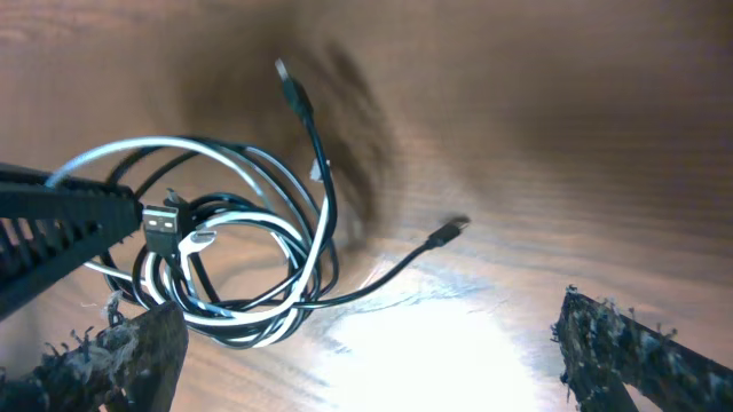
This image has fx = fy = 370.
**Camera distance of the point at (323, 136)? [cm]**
24.4 centimeters.

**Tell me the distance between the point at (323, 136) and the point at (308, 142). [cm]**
1.2 centimeters.

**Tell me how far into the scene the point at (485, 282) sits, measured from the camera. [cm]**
20.1 centimeters.

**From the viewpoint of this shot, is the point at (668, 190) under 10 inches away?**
Yes.

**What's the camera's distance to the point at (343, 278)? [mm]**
235 millimeters.

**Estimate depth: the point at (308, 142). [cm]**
24.8 centimeters.

